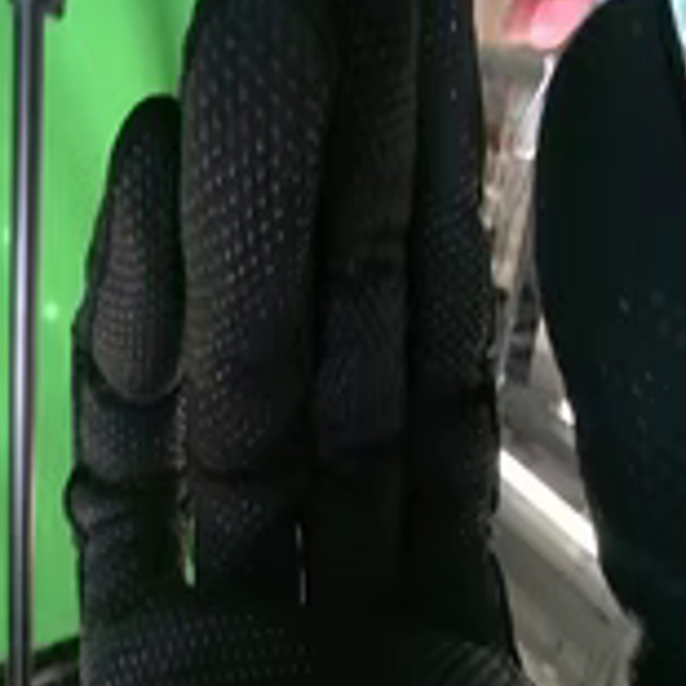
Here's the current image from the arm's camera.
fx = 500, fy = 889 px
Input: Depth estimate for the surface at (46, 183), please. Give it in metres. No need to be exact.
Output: About 1.06 metres.
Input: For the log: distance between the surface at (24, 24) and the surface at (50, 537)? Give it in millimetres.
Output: About 1150 millimetres.
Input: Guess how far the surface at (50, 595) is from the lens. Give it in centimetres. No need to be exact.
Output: About 125 centimetres.
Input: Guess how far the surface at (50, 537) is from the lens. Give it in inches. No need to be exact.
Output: About 48 inches.
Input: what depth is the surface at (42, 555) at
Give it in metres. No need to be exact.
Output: About 1.22 metres.
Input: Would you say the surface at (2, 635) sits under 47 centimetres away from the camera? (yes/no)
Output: No.
